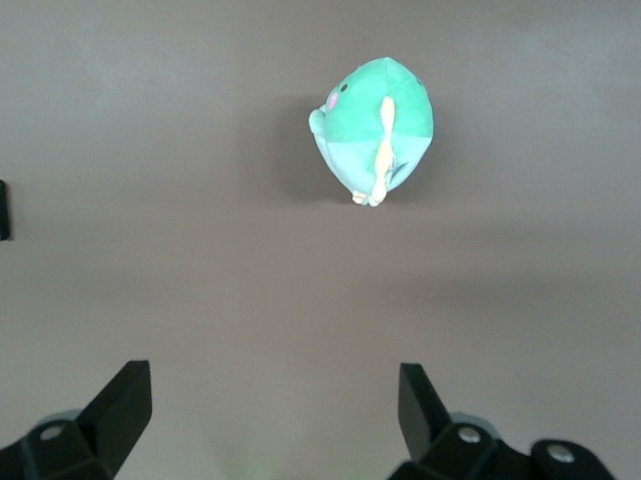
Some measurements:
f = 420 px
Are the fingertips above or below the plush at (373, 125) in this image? The fingertips appear below the plush at (373, 125) in the image.
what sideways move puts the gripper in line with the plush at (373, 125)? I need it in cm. Roughly 7.1 centimetres to the right for the plush at (373, 125).
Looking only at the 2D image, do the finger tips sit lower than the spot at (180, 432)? No.
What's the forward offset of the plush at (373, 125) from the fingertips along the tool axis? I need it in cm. 22.0 centimetres from the fingertips.
